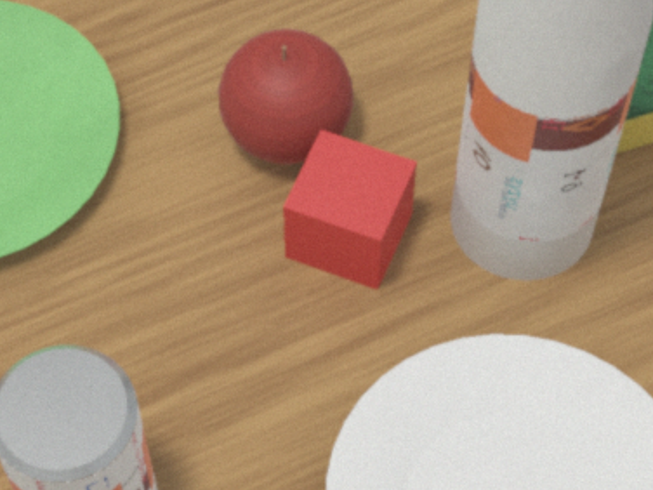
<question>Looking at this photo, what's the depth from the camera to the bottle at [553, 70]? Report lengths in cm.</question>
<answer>72.2 centimetres.</answer>
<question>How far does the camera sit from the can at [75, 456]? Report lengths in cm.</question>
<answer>69.7 centimetres.</answer>
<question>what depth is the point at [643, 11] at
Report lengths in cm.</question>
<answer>72.4 centimetres.</answer>
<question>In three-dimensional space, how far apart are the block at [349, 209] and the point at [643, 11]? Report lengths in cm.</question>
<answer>19.0 centimetres.</answer>
